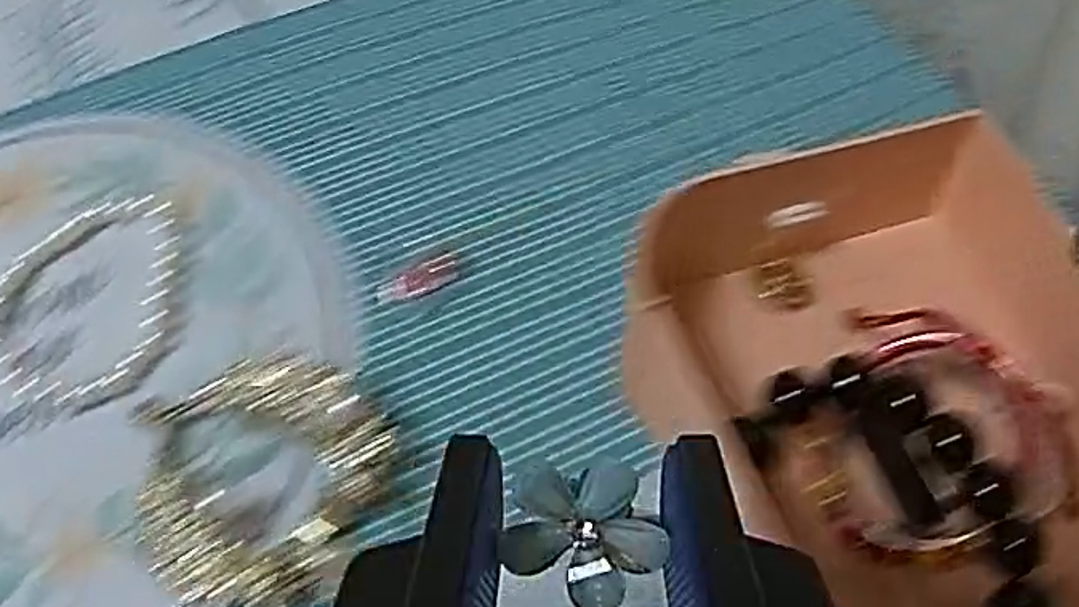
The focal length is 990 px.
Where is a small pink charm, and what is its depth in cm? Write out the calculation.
Position in the image: (431, 273)
Edge pixels: (378, 301), (464, 258)
Span in the image = √((464 − 378)² + (301 − 258)²) = 96 px
Actual span ≈ 2.9 cm
Distance = focal length × actual span ÷ span in the image = 990 × 2.9 ÷ 96 = 29.9 cm
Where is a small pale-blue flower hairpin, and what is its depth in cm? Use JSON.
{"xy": [583, 519], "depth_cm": 12.8}
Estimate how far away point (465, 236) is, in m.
0.306
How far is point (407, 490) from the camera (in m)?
0.248
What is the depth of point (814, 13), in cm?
39.5
